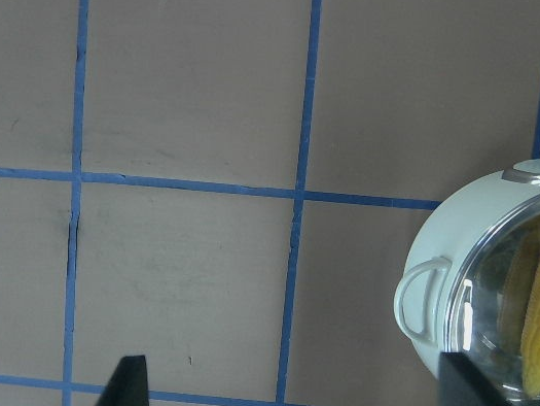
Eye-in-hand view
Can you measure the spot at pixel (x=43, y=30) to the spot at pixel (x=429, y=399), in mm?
575
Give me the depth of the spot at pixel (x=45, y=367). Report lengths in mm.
534
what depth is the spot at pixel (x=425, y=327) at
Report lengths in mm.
407
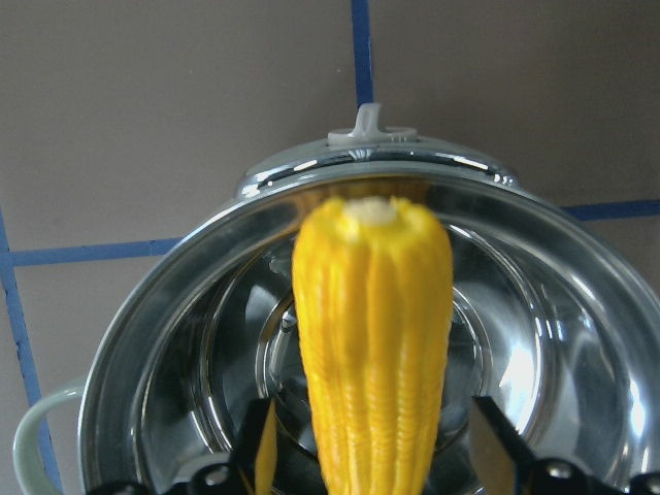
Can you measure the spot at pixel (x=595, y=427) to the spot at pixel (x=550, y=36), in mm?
212
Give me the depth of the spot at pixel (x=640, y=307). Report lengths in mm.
172
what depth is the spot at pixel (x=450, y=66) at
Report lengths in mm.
279
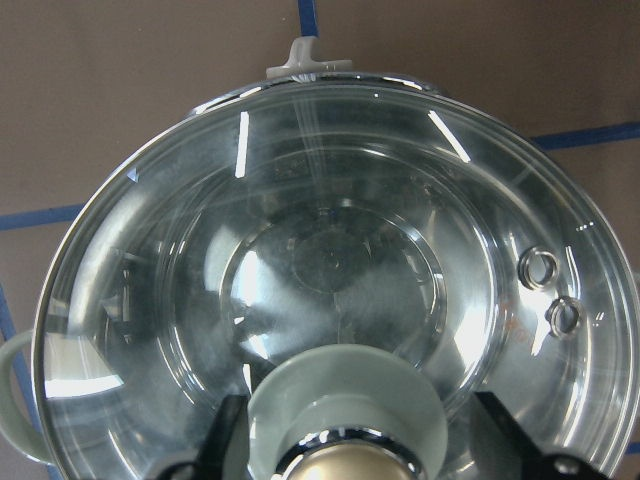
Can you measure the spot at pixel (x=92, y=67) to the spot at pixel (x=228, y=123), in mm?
166
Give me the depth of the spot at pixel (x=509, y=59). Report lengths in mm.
284
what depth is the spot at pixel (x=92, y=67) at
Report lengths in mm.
285
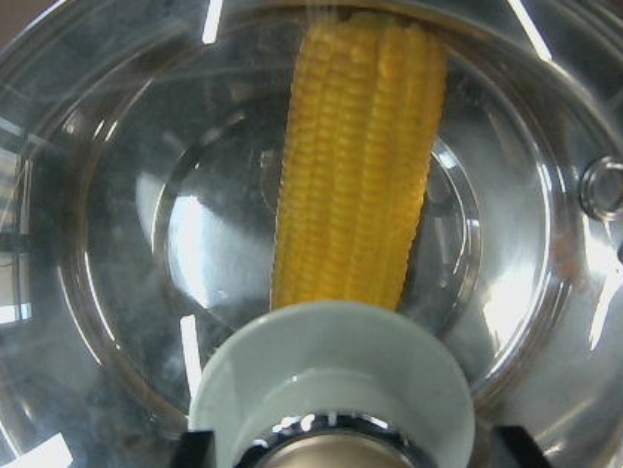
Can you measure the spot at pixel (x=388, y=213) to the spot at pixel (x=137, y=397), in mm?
126
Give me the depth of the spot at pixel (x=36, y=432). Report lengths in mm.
227
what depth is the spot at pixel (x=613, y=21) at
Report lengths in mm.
170
